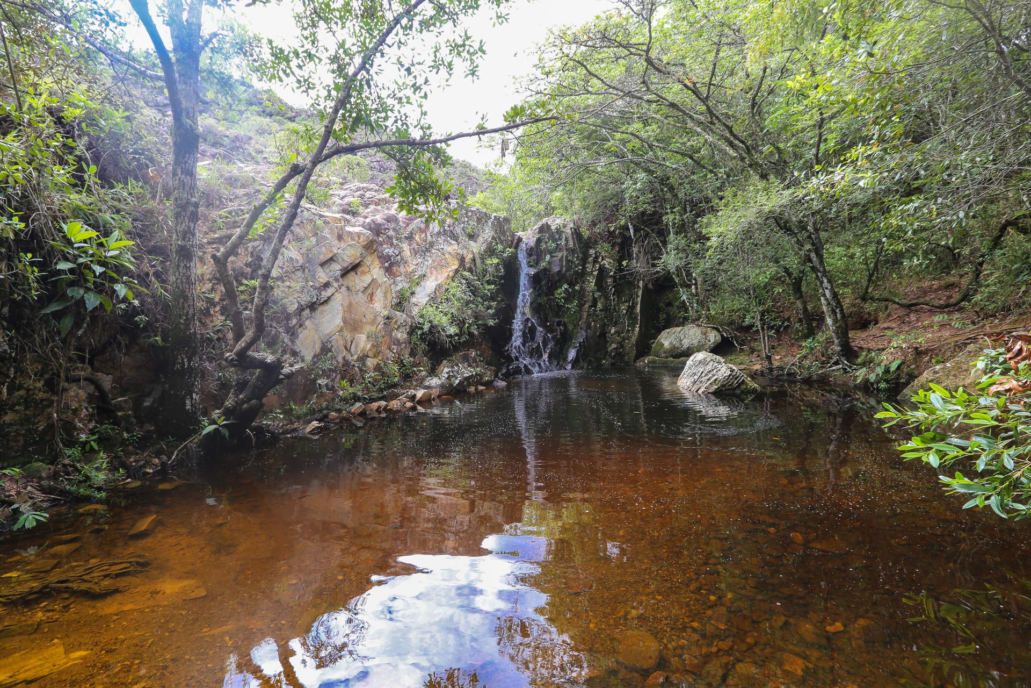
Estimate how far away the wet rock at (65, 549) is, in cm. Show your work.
Endpoints: (46, 553), (81, 545)
Real size ~ 24.7 cm
Apparent size = sqrt((81 - 46)**2 + (553 - 545)**2) = 36 px
Focal length ~ 390 px
Distance from the camera = focal length * real size / apparent size = 390 * 24.7 / 36 = 267.6 cm
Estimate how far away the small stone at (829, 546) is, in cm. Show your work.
Endpoints: (808, 544), (849, 548)
Real size ~ 27.0 cm
Apparent size = sqrt((849 - 808)**2 + (548 - 544)**2) = 41 px
Distance from the camera = focal length * real size / apparent size = 390 * 27.0 / 41 = 256.8 cm
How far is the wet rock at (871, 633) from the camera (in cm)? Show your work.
Endpoints: (850, 633), (888, 633)
Real size ~ 17.5 cm
Apparent size = 888 - 850 = 38 px
Distance from the camera = focal length * real size / apparent size = 390 * 17.5 / 38 = 179.6 cm
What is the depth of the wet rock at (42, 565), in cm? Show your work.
Endpoints: (24, 567), (57, 563)
Real size ~ 20.9 cm
Apparent size = sqrt((57 - 24)**2 + (567 - 563)**2) = 33 px
Distance from the camera = focal length * real size / apparent size = 390 * 20.9 / 33 = 247.0 cm
